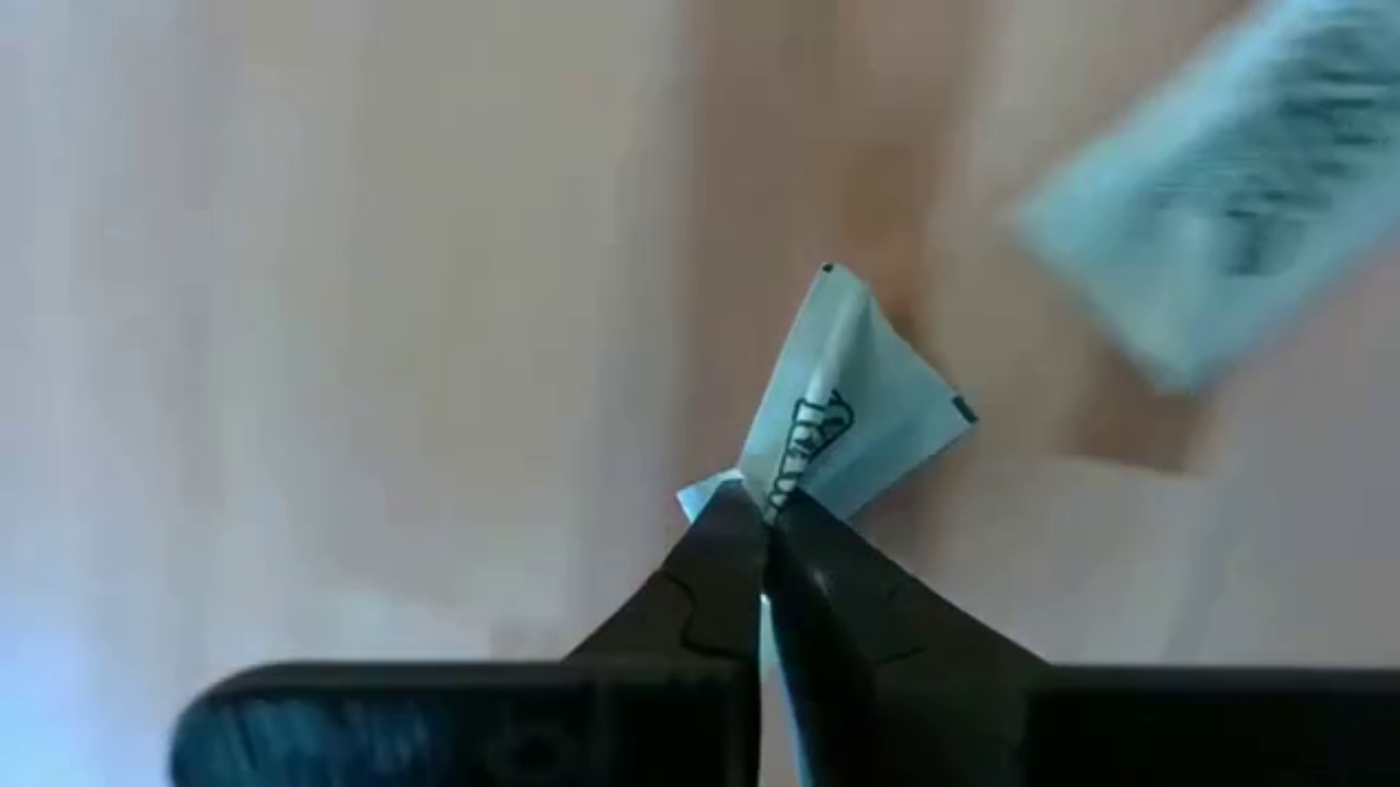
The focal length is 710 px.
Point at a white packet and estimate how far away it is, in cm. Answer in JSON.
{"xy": [1228, 204], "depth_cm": 9.3}
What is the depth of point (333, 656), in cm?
12.6
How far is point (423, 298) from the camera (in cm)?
11.0
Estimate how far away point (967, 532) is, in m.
0.11
